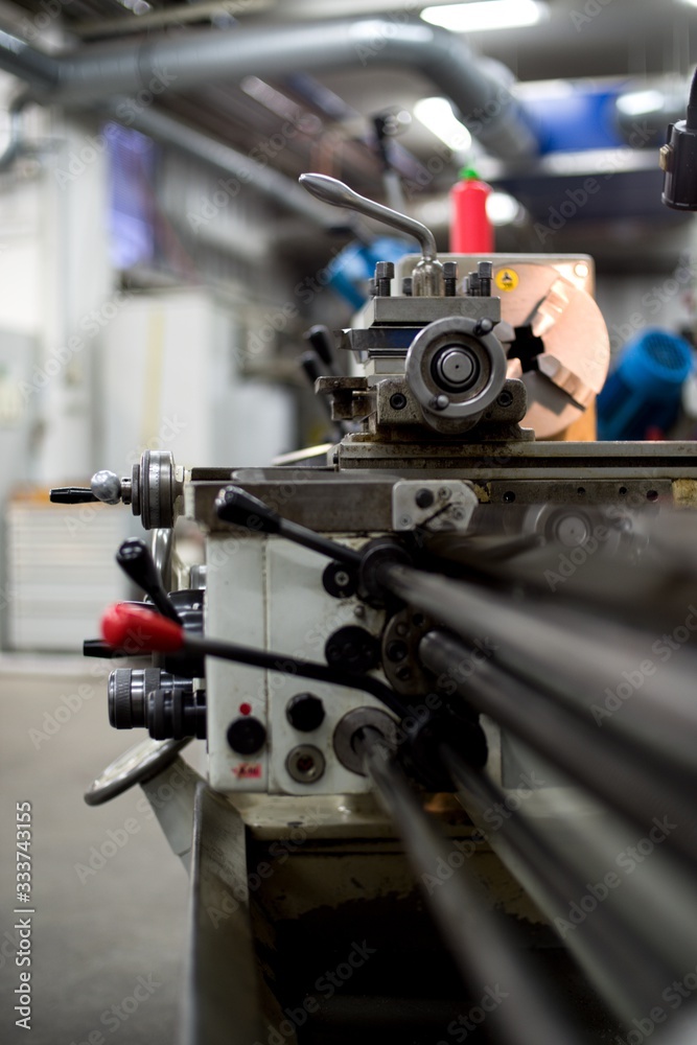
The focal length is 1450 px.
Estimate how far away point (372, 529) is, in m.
1.585
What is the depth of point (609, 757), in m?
1.153
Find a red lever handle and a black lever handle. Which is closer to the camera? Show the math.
Red lever handle: pixel (140, 630), depth ~ 132.8 cm
Black lever handle: pixel (274, 523), depth ~ 147.7 cm
Depths: 132.8 < 147.7
Closer to the camera: red lever handle
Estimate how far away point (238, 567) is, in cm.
158.7
